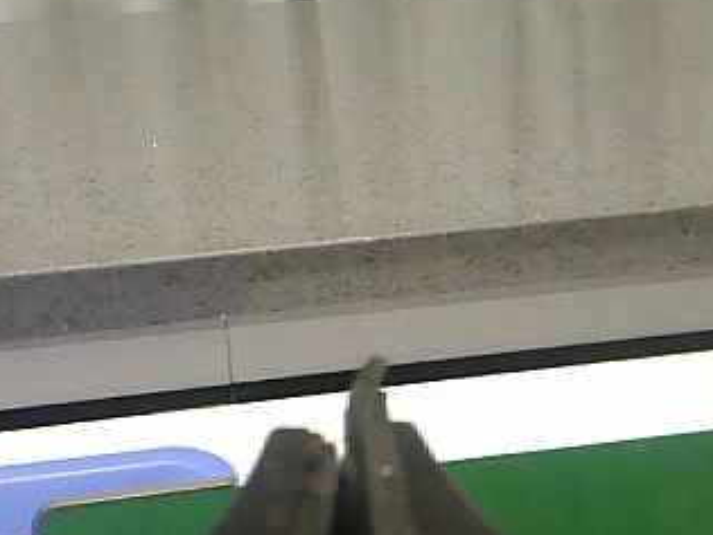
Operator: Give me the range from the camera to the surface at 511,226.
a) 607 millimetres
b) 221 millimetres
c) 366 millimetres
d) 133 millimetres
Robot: a) 607 millimetres
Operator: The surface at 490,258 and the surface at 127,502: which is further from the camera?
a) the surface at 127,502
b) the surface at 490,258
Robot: b) the surface at 490,258
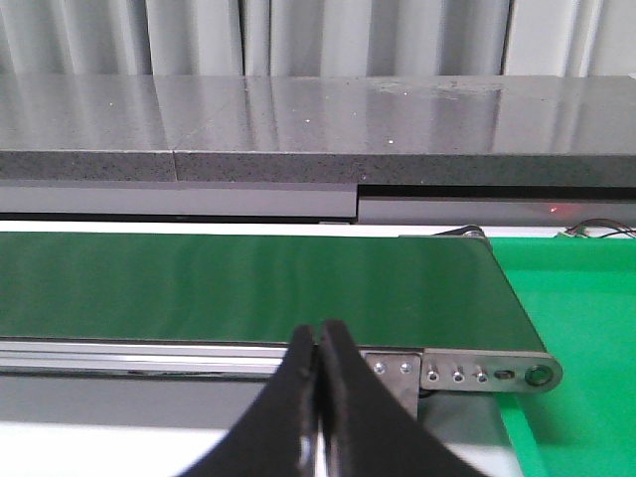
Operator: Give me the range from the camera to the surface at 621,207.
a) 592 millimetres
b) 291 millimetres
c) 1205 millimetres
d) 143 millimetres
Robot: a) 592 millimetres
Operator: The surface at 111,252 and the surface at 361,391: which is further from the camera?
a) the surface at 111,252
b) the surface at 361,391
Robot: a) the surface at 111,252
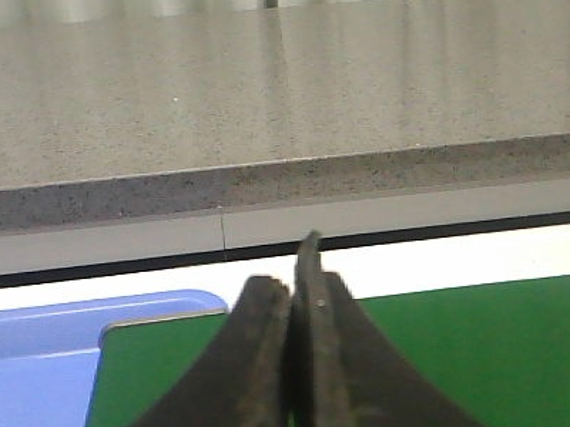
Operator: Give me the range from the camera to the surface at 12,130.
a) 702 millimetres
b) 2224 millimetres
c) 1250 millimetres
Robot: a) 702 millimetres
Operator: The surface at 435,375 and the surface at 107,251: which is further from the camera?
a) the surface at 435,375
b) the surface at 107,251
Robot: b) the surface at 107,251
